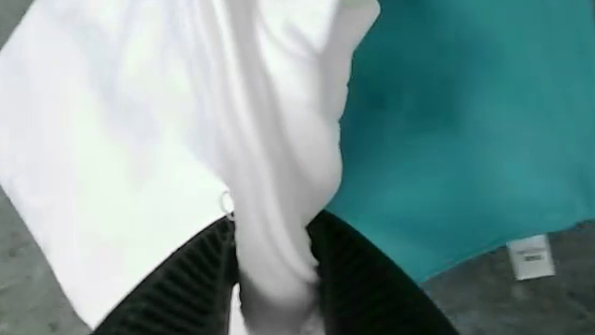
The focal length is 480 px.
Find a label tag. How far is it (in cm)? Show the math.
Position in the image: (530, 253)
Edge pixels: (511, 262), (550, 254)
Span in the image = sqrt((550 - 511)^2 + (262 - 254)^2) = 40 px
True span ≈ 1.7 cm
Distance from the camera = focal length * true span / span in the image = 480 * 1.7 / 40 = 20.4 cm
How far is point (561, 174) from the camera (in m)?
0.195
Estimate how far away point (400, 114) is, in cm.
19.4
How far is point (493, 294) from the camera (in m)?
0.216
